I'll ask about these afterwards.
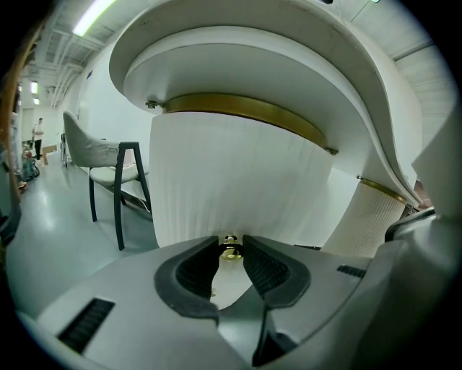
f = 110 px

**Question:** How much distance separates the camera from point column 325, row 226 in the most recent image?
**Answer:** 28.4 inches

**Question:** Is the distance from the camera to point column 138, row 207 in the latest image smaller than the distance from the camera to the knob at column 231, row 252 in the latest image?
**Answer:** nope

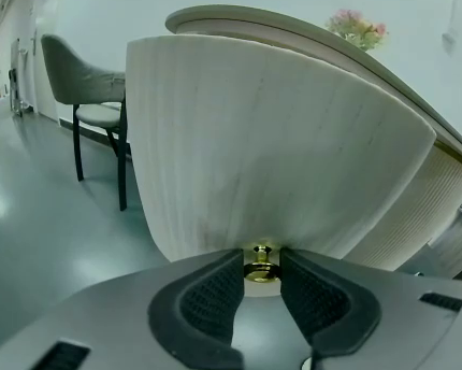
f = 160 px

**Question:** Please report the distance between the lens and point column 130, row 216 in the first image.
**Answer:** 31.5 inches

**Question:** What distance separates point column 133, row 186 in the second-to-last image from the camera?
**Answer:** 34.8 inches

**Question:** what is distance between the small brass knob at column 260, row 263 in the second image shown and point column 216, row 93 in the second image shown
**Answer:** 4.0 inches

